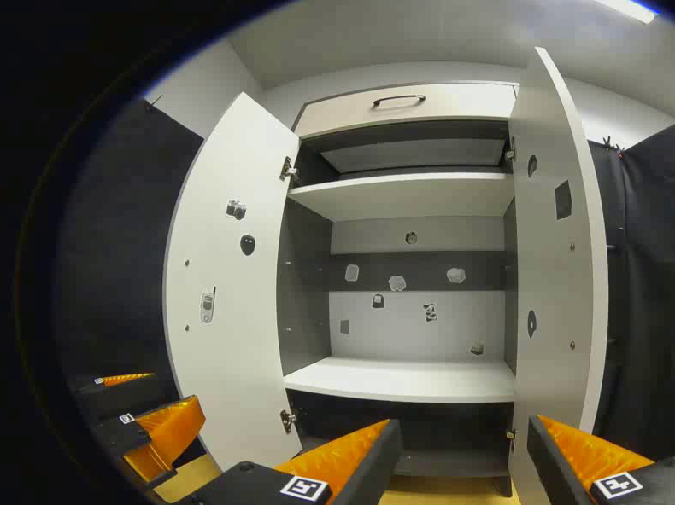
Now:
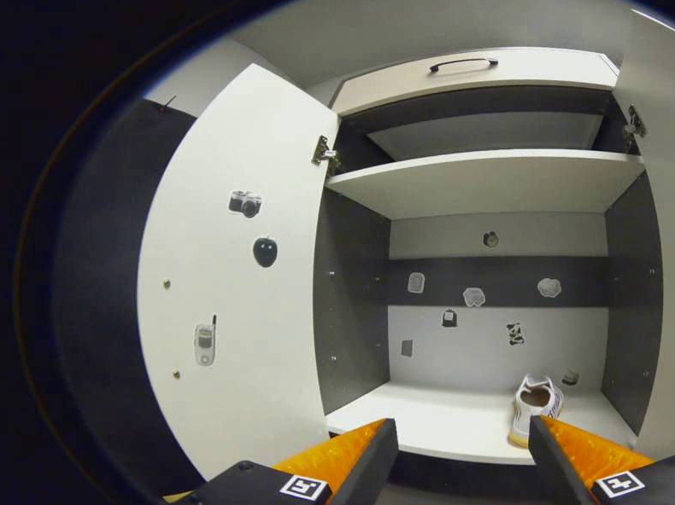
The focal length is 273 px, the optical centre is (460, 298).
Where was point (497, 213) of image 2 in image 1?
[417, 217]
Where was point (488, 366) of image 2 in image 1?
[409, 339]
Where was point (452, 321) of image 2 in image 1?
[380, 303]
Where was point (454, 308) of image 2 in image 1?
[382, 292]
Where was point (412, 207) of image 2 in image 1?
[351, 213]
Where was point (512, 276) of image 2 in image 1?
[427, 267]
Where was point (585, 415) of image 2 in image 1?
[490, 377]
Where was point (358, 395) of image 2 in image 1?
[308, 363]
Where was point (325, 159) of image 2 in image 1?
[288, 175]
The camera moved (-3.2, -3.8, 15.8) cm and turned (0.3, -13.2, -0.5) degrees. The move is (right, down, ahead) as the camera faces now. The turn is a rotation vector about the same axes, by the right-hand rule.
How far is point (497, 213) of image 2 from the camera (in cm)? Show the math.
Match in image 1: (417, 217)
Lens distortion: too large to triangulate
Estimated depth ≈ 59.0 cm
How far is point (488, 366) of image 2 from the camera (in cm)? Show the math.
Match in image 1: (409, 339)
Lens distortion: too large to triangulate
Estimated depth ≈ 59.2 cm
